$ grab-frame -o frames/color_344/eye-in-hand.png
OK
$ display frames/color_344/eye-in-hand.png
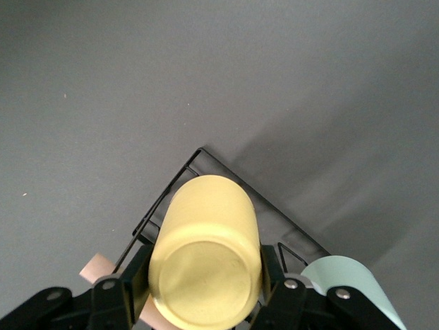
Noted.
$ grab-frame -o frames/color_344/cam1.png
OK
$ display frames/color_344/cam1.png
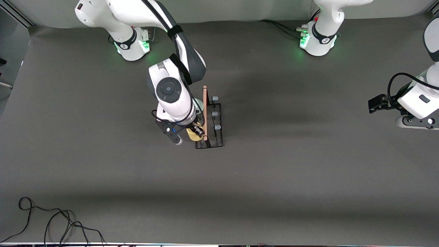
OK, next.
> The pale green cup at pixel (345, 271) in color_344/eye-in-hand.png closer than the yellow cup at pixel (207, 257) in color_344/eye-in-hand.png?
no
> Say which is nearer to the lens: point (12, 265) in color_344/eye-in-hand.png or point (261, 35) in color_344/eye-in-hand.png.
point (261, 35) in color_344/eye-in-hand.png
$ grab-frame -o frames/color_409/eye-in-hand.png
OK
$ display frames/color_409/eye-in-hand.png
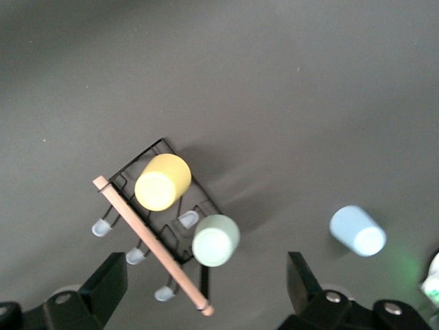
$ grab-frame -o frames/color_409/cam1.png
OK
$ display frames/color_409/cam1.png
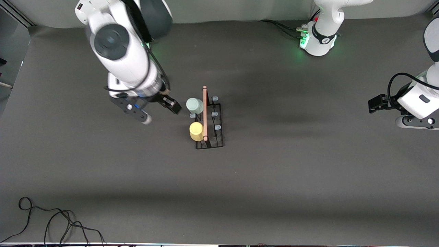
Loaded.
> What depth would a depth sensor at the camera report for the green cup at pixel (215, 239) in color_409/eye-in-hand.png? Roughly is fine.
about 39 cm
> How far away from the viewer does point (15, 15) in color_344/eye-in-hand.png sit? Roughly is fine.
about 28 cm
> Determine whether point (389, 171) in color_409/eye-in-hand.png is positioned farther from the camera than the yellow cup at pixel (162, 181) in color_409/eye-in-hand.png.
yes
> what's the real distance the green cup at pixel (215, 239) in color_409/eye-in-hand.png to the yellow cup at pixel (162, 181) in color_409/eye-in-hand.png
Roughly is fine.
about 11 cm
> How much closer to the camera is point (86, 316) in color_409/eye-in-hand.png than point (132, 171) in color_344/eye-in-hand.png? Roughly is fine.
23 cm
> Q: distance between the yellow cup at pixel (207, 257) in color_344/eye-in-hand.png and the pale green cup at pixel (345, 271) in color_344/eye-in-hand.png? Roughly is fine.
about 16 cm
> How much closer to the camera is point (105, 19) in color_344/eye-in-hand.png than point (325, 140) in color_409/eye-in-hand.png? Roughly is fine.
24 cm
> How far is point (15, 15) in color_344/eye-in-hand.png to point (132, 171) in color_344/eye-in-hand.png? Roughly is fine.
about 20 cm
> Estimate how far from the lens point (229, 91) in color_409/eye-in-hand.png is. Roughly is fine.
about 50 cm
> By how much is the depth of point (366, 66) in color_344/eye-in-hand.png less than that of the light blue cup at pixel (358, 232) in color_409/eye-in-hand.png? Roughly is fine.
19 cm
